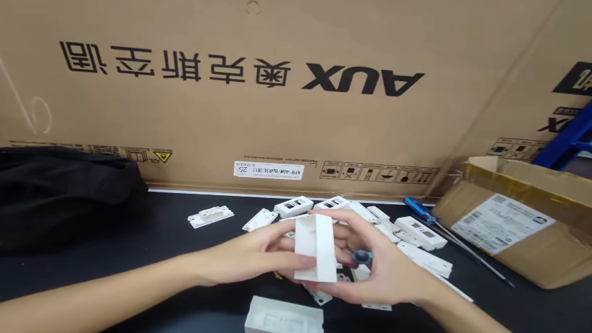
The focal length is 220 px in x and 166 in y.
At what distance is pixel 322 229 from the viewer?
23.0cm

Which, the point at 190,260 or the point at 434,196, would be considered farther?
the point at 434,196

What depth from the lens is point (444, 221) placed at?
493 mm

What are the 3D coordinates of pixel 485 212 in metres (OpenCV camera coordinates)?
(0.321, 0.105, 0.434)

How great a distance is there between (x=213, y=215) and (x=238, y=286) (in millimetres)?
152

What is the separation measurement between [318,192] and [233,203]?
0.625 feet

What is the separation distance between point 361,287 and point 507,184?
1.128ft

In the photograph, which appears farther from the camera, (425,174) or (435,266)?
(425,174)

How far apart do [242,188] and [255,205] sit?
0.180ft

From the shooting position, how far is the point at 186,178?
43.9 cm

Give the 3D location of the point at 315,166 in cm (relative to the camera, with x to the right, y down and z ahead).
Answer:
(3.7, 0.2, 47.4)

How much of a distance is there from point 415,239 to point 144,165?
1.791ft

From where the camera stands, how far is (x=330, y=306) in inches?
11.09

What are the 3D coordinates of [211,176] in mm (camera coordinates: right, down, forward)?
(-180, 27, 447)

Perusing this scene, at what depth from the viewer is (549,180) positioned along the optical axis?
1.456ft

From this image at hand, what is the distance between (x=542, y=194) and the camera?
36.1 cm

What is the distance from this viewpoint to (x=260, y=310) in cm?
24.7

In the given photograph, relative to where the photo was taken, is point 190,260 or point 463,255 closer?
point 190,260

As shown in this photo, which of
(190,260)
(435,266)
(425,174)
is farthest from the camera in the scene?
(425,174)

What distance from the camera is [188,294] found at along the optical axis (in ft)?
0.91

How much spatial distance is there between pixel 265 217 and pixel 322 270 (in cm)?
23.3

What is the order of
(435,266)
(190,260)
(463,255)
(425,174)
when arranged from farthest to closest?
(425,174), (463,255), (435,266), (190,260)

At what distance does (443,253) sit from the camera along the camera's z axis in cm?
43.9
